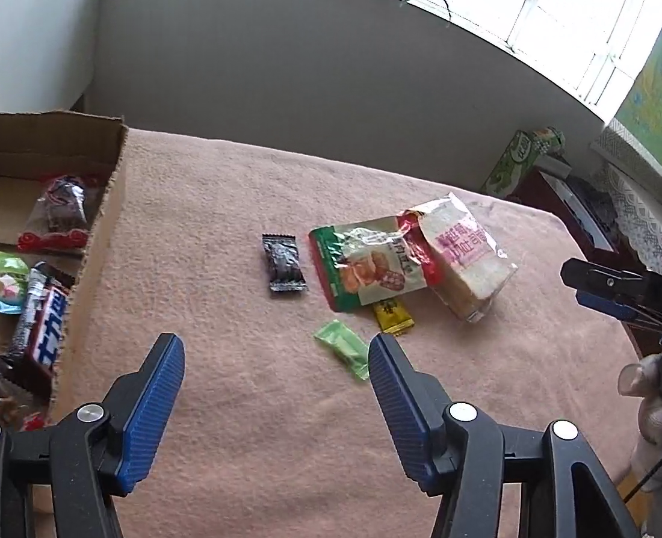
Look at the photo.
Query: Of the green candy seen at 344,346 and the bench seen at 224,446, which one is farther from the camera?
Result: The green candy sits farther back.
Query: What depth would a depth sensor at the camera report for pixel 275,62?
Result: That's 68.7 cm.
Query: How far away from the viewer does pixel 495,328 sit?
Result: Depth: 32.2 cm.
